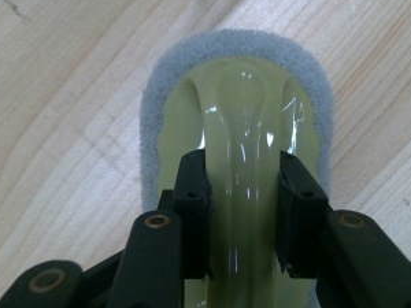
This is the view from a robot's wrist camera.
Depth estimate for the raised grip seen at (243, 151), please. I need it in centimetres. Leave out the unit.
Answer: 8.4
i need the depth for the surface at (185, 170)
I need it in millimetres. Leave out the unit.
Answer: 88
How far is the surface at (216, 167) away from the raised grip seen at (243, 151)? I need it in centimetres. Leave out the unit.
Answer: 0.9
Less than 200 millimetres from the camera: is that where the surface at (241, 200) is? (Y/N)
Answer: Y.
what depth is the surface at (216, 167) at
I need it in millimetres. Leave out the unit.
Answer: 86
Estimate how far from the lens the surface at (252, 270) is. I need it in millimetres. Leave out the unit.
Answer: 86
